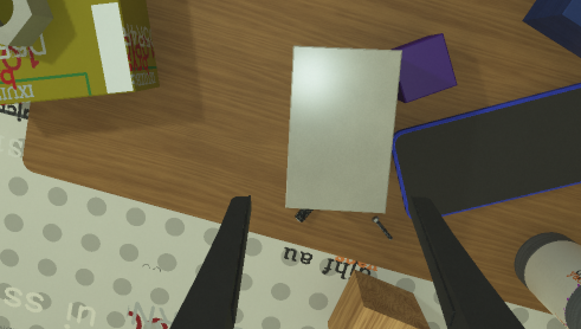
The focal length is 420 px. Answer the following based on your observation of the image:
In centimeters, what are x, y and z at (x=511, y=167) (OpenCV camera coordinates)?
(15.2, 0.2, 29.3)

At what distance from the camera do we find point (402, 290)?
326 mm

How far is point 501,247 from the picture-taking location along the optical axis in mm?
317

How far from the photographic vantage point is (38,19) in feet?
0.745

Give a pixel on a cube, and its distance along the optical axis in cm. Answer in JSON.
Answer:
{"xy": [425, 68], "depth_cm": 25.4}

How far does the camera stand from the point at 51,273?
33.2 centimetres

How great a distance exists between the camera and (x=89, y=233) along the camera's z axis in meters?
0.323

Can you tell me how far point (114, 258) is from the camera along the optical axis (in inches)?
12.89

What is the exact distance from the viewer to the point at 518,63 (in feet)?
0.932

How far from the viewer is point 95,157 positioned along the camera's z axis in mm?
307

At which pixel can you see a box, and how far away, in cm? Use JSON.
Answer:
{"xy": [79, 1], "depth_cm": 23.6}

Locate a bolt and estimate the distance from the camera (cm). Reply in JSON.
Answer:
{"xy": [381, 226], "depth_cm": 31.1}

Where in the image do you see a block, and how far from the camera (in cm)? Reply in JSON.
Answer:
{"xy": [341, 128], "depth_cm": 22.6}

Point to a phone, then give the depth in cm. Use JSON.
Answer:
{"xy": [505, 150], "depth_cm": 29.1}
